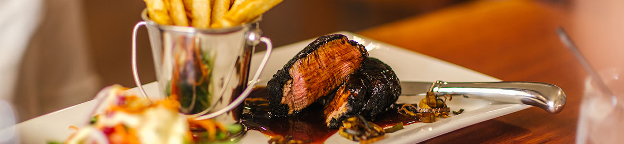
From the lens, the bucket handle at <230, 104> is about 0.48 m away.
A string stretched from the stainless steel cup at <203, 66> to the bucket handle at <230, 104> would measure 0.04 m.
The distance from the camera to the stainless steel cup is 0.45 m.
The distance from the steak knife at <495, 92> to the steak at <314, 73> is 0.14 m.
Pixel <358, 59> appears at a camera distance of 0.54 m.
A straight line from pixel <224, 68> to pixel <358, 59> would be 0.13 m long.
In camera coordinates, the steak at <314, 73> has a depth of 0.53 m.
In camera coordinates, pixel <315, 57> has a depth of 0.53 m.
